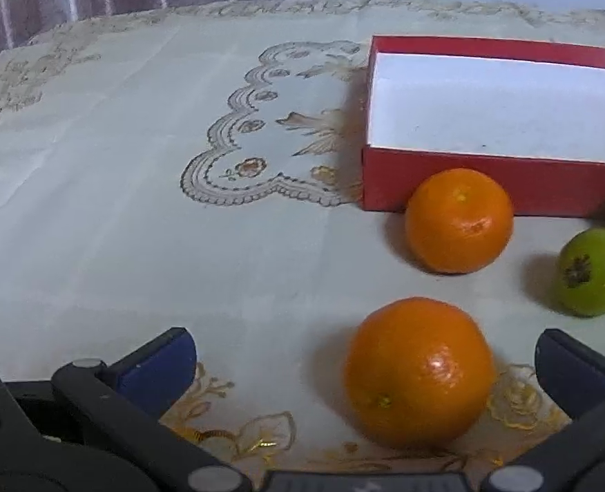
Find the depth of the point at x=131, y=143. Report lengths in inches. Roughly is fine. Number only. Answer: 13
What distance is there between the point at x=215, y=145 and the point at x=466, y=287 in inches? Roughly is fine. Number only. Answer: 7
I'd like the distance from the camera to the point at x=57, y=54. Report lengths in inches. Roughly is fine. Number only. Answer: 21
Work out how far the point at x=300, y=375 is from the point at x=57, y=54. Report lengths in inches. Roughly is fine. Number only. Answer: 21
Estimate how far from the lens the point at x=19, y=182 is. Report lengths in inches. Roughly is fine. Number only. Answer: 12
